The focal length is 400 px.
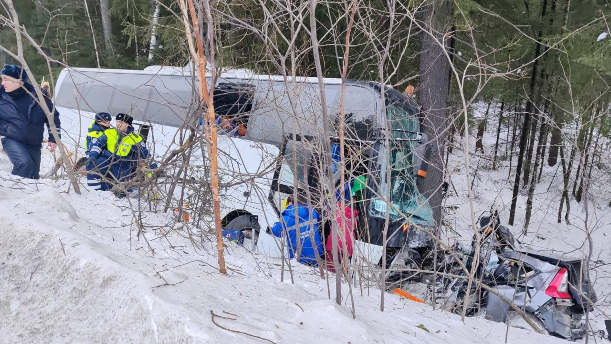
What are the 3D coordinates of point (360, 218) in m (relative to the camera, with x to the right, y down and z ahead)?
(0.66, 0.55, 4.86)

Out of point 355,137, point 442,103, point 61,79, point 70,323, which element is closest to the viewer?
point 70,323

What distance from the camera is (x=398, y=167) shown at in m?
4.88

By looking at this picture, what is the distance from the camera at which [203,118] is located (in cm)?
312

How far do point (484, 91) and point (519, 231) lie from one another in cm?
438

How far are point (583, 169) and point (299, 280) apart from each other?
2694 mm

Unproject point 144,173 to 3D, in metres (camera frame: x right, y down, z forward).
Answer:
(-1.79, 0.01, 4.50)

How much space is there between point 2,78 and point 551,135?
562 inches

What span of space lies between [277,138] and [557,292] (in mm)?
3377

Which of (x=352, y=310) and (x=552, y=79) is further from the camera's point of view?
(x=552, y=79)

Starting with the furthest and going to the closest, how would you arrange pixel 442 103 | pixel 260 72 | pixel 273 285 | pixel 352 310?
pixel 442 103, pixel 260 72, pixel 273 285, pixel 352 310

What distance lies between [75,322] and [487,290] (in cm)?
375

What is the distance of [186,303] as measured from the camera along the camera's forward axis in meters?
2.09

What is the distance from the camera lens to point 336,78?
5.82m

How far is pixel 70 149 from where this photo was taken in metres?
7.23

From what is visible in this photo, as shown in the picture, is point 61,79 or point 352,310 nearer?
point 352,310

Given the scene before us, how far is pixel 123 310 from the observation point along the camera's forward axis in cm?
197

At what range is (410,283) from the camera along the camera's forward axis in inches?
199

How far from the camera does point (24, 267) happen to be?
2295 mm

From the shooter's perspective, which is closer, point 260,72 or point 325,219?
point 325,219

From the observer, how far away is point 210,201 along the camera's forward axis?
4477mm

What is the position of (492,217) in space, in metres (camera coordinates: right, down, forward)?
(1.82, 0.44, 3.94)

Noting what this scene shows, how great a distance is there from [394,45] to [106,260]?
2.41 metres
